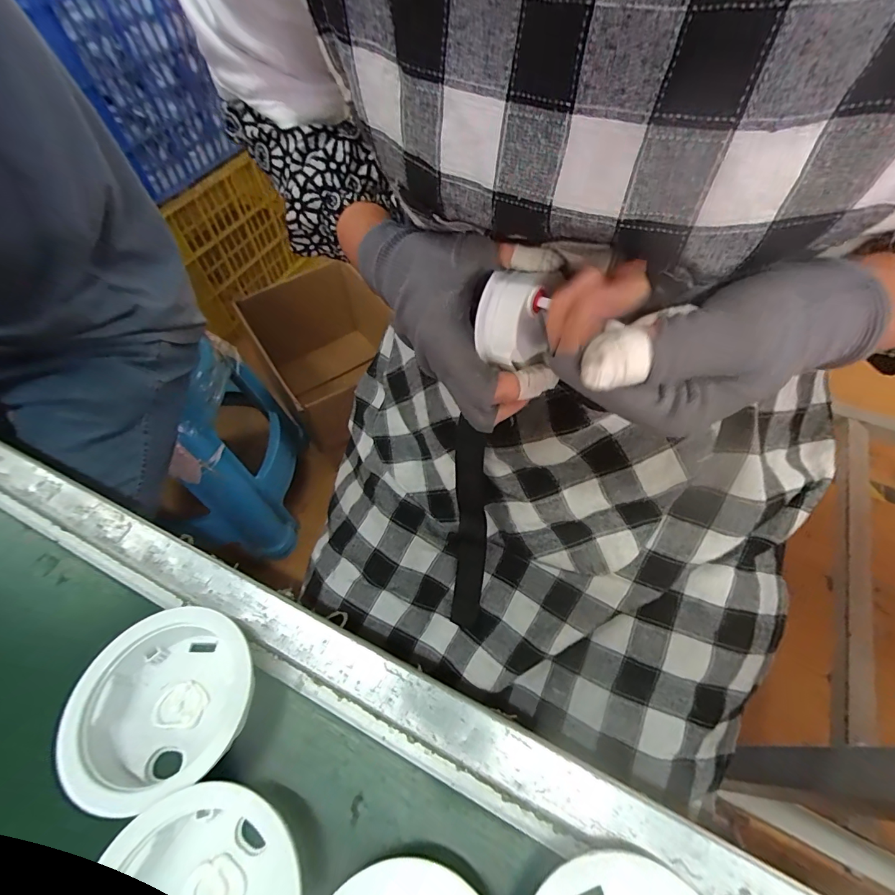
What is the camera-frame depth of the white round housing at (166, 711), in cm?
18.4
